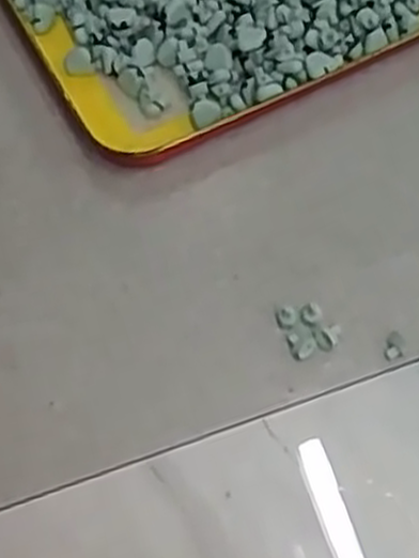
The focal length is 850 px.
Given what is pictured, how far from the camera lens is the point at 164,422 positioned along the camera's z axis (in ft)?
0.95

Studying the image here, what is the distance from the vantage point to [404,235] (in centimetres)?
31.5

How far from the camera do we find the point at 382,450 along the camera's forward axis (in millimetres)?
282

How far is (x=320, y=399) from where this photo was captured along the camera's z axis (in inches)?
11.52

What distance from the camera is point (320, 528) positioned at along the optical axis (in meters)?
0.27

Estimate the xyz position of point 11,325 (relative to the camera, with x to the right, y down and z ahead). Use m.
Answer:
(-0.070, 0.016, 0.310)

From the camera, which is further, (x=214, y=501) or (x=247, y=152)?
(x=247, y=152)

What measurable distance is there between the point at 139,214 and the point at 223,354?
66 mm

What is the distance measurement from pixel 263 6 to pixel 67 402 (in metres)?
0.18

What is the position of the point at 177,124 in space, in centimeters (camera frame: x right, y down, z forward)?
(-1.2, -6.1, 32.9)

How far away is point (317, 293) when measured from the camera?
30.4 centimetres

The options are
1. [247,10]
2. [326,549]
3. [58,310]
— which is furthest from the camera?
[247,10]

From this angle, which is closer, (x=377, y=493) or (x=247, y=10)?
(x=377, y=493)

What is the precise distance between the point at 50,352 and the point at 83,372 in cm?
1.5

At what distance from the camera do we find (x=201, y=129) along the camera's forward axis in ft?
1.07

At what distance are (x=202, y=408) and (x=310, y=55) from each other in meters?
0.14

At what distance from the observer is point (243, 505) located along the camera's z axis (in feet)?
0.92

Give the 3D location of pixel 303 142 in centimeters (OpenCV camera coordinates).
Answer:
(3.8, -5.5, 33.6)

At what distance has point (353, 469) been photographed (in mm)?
280

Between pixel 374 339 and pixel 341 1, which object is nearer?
pixel 374 339

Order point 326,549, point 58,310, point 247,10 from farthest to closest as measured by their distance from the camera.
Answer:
point 247,10 → point 58,310 → point 326,549

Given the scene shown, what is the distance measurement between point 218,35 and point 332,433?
0.545 ft

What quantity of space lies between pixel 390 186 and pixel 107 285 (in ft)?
0.37
